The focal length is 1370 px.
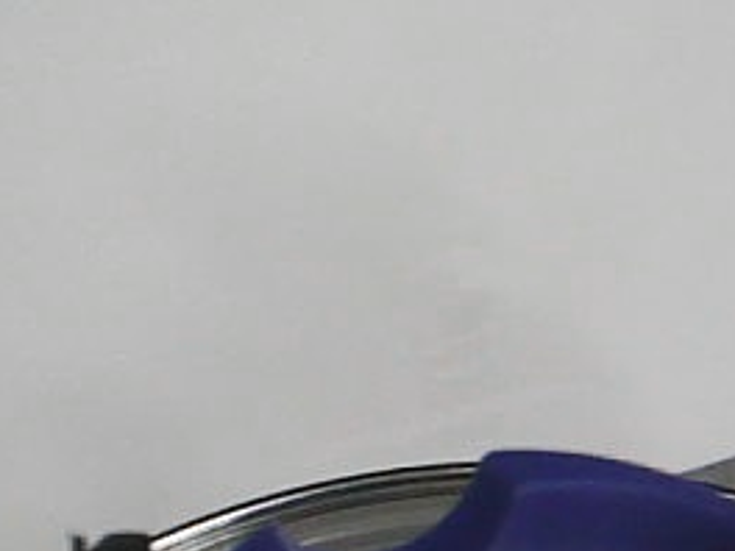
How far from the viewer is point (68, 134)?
377mm

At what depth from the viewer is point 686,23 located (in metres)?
0.432

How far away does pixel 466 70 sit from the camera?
410 millimetres

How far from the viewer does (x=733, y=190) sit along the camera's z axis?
0.460 metres

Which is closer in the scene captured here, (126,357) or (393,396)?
(126,357)

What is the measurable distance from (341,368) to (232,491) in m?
0.052

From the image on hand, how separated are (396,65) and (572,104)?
2.42 inches

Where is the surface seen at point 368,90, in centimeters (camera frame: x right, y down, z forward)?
(0.0, -5.4, 40.1)

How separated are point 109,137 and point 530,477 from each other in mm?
290

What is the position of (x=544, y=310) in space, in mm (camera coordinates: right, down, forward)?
(59, 12, 453)

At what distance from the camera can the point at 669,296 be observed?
0.469 metres

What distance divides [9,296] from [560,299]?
17.3 centimetres

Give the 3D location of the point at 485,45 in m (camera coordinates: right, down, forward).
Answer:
(0.035, -0.069, 0.409)

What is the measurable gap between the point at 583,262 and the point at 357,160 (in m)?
0.090

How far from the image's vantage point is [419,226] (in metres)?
0.425

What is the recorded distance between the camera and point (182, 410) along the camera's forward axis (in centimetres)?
42.3

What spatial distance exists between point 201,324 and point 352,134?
0.234 ft

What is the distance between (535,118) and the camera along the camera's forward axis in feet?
1.389

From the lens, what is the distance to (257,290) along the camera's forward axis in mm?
415
